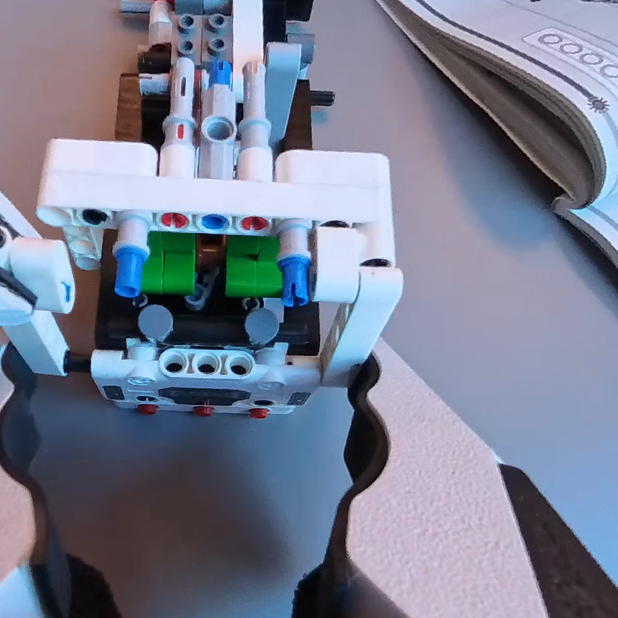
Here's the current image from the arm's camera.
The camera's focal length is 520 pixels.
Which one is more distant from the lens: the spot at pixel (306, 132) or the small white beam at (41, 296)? spot at pixel (306, 132)
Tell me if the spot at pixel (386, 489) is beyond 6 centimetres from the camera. Yes.
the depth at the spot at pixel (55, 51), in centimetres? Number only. 19.7
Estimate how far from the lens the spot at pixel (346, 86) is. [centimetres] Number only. 21.6
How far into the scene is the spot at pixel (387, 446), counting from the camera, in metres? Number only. 0.094
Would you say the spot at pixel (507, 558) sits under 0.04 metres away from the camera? No.
